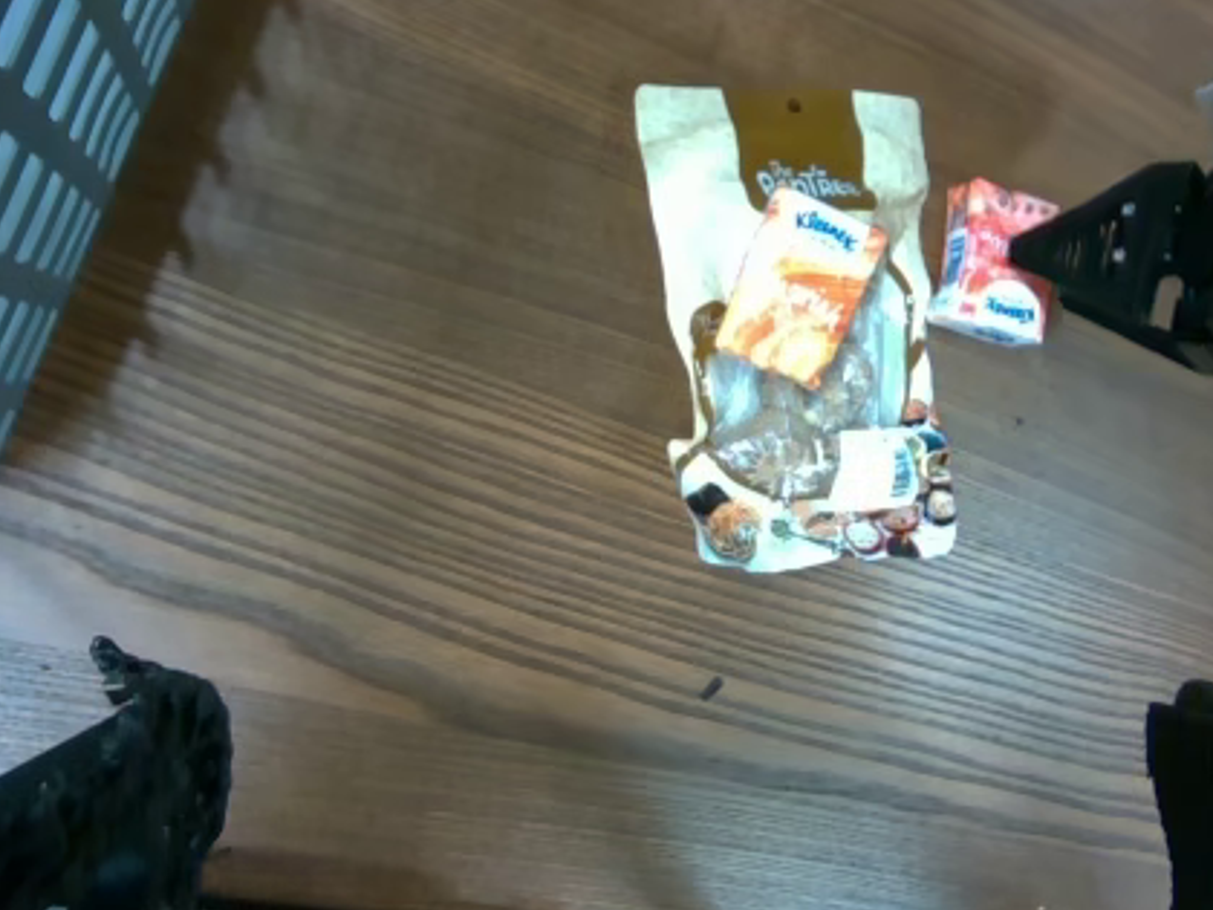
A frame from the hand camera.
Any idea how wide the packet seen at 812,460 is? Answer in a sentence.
The physical width of the packet seen at 812,460 comes out to 0.124 metres.

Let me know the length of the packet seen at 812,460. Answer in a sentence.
Tip to tip, the packet seen at 812,460 measures about 0.221 metres.

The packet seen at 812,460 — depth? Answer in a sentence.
From the viewpoint of this photo, the packet seen at 812,460 is 0.431 metres away.

